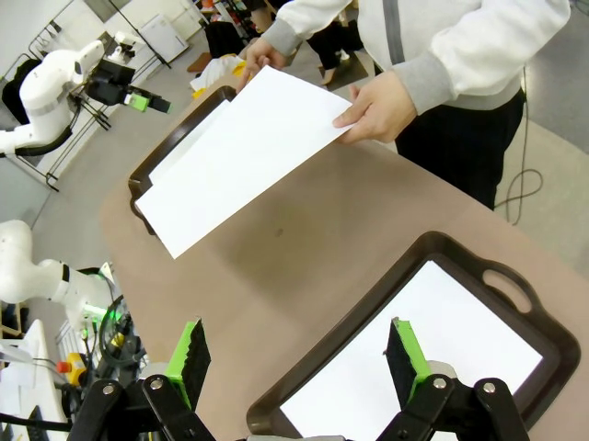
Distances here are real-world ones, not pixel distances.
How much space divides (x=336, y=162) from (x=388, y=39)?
0.25 m

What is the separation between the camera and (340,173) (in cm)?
58.1

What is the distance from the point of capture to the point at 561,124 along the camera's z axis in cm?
125.3

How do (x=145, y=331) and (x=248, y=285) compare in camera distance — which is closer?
(x=248, y=285)

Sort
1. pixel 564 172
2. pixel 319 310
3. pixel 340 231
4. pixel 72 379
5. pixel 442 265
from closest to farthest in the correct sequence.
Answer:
pixel 442 265 → pixel 319 310 → pixel 340 231 → pixel 72 379 → pixel 564 172

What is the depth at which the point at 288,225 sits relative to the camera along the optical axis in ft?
1.89

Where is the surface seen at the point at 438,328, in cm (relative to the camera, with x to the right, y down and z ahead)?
(18.6, 12.8, 39.5)

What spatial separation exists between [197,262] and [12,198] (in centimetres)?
462.9

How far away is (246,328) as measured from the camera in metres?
0.52

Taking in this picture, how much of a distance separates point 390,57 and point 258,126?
0.28 meters

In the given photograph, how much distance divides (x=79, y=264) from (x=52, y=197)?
1864 mm

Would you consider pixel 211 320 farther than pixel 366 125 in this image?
Yes

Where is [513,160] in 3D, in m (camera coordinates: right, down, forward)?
(1.029, -0.338, 1.316)

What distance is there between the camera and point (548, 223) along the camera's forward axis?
3.691 ft

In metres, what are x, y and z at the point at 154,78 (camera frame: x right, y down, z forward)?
(-1.833, -1.966, 3.673)

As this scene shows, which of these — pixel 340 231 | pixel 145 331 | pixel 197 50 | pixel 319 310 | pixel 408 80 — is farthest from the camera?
pixel 197 50

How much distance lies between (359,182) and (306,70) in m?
2.09

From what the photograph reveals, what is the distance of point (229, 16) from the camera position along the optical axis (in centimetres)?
262.4

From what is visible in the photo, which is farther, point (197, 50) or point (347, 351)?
point (197, 50)

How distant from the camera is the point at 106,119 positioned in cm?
373.5

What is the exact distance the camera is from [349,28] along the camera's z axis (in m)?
2.08

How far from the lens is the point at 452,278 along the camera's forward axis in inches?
16.33

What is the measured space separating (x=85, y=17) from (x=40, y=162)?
2009mm
